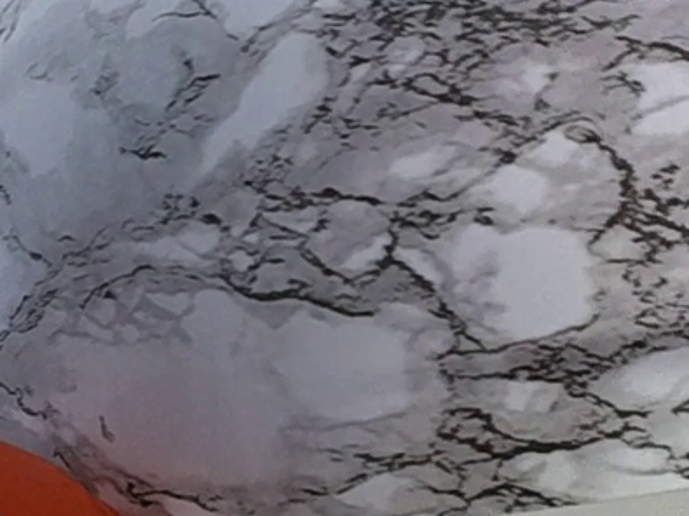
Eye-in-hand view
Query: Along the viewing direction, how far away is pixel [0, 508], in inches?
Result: That's 3.8in.
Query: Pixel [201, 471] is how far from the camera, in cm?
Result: Around 14.0cm.
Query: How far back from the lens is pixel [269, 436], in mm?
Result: It's roughly 132mm from the lens.
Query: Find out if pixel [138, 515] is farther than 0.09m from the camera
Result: Yes
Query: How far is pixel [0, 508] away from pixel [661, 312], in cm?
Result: approx 13.3cm
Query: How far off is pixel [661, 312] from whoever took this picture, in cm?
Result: 9.9cm.
